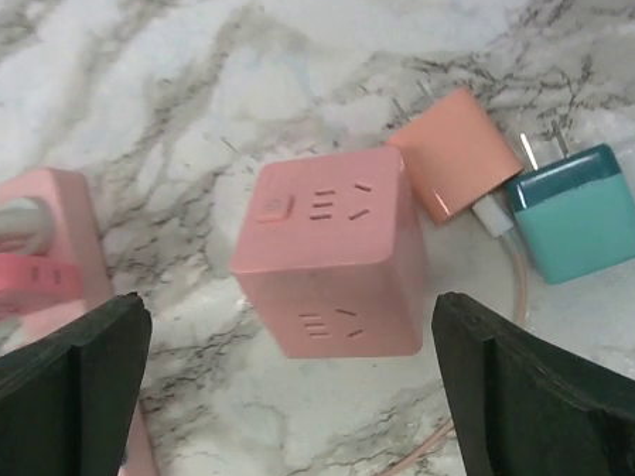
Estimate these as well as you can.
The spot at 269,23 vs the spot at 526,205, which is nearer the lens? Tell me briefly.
The spot at 526,205 is in front.
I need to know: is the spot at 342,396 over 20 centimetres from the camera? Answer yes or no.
Yes
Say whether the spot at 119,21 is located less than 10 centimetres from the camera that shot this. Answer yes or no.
No
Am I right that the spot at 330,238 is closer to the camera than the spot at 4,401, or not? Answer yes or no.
No
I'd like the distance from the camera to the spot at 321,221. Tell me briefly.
The spot at 321,221 sits about 19.6 centimetres away.
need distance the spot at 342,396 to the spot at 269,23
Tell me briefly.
About 18.7 centimetres, straight-line.
